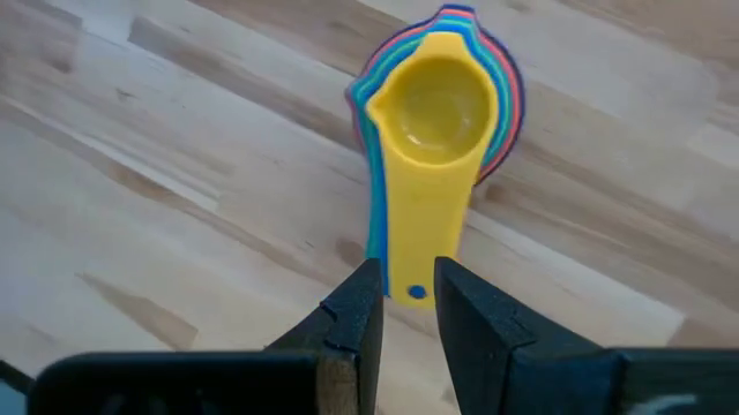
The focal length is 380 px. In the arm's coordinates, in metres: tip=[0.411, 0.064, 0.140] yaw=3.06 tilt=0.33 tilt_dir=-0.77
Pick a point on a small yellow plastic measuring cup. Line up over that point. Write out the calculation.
Small yellow plastic measuring cup: pixel (432, 107)
Spot straight below the gripper: (438, 223)
Offset right in the image: about -0.006 m
Offset up in the image: about 0.056 m
Image right, in the arm's axes = (cos(yaw), sin(yaw)) = (cos(3.06), sin(3.06)) = (-0.997, 0.082)
Image up, in the arm's axes = (-sin(yaw), cos(yaw)) = (-0.082, -0.997)
Move = offset right * image right + offset up * image up = -0.006 * (-0.997, 0.082) + 0.056 * (-0.082, -0.997) = (0.001, -0.056) m
New position = tip + move = (0.411, 0.064) + (0.001, -0.056) = (0.412, 0.008) m
Length of the move = sqrt(0.001^2 + (-0.056)^2) = 0.056 m
Already lined up (within 0.02 m)? 0.056 >= 0.02, so no
